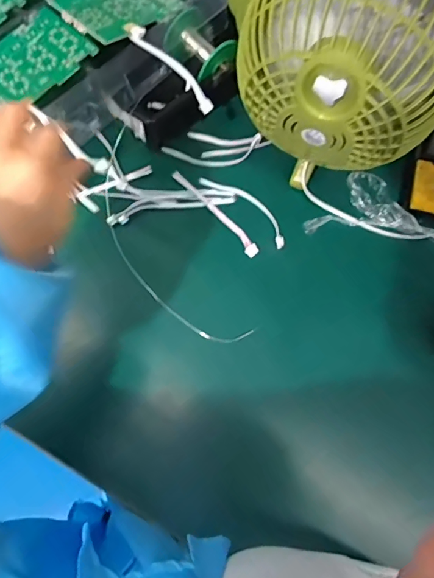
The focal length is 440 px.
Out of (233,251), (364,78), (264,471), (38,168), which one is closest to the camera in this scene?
(38,168)

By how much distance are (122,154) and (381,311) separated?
35.2 centimetres

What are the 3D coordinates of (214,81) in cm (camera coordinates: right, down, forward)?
(-0.3, -23.8, 50.1)

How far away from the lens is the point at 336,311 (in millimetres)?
489

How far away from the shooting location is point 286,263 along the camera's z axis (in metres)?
0.496

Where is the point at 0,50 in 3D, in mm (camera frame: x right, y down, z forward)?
(-215, -238, 436)

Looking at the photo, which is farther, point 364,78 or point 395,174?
point 395,174

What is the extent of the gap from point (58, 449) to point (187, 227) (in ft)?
0.868

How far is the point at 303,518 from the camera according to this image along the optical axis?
0.424 m

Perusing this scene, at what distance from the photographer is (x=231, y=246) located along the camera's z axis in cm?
49.4

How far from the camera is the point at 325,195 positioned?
1.676 feet

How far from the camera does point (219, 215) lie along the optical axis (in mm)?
505

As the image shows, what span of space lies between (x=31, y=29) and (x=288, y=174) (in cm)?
31.0

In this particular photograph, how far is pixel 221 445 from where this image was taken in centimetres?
44.5

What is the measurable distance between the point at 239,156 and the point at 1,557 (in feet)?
1.485

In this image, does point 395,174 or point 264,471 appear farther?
point 395,174

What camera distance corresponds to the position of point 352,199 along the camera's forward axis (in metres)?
0.515

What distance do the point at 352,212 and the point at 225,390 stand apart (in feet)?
0.826

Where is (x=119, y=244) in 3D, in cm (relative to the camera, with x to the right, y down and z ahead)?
(-10.8, -4.9, 48.6)

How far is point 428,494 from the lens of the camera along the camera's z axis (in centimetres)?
42.3

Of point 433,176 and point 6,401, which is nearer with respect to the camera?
point 6,401

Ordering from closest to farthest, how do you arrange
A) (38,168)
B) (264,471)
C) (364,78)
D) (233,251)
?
(38,168), (364,78), (264,471), (233,251)

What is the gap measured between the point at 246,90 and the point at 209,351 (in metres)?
0.264
